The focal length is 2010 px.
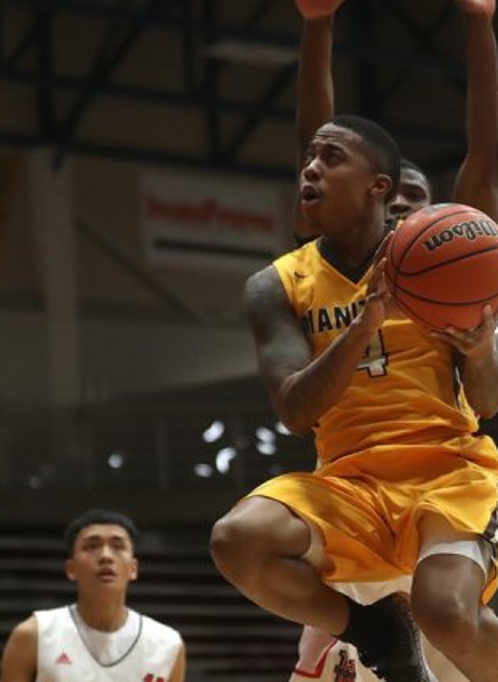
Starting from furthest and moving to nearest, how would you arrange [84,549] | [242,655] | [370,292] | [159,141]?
[159,141] → [242,655] → [84,549] → [370,292]

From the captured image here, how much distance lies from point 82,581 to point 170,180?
57.2 feet

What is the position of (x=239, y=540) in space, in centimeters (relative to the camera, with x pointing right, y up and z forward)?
(-2, -51, 509)

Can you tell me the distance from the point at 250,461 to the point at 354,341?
17.7m

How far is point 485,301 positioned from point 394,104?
2113 cm

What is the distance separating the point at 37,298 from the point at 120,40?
323 cm

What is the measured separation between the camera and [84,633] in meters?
7.45

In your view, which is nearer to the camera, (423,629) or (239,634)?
(423,629)

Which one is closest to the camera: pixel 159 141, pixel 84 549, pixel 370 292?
pixel 370 292

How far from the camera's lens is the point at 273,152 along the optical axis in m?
25.7

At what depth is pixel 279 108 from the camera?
25.6 meters

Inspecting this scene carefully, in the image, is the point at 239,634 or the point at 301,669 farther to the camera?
the point at 239,634

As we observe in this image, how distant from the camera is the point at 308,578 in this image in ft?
17.0

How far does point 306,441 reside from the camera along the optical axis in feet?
72.6

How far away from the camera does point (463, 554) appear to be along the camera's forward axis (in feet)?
16.6

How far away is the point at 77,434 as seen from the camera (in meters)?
22.8

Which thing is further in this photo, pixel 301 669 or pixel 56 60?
pixel 56 60

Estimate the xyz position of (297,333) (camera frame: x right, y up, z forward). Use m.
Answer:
(0.13, 0.02, 5.39)

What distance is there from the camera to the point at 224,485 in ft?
73.0

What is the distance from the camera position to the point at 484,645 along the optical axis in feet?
16.5

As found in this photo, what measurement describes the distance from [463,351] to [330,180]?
2.09 ft

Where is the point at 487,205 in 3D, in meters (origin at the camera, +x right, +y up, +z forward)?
(0.67, 0.38, 5.63)

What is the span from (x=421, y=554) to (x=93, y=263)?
19399 mm
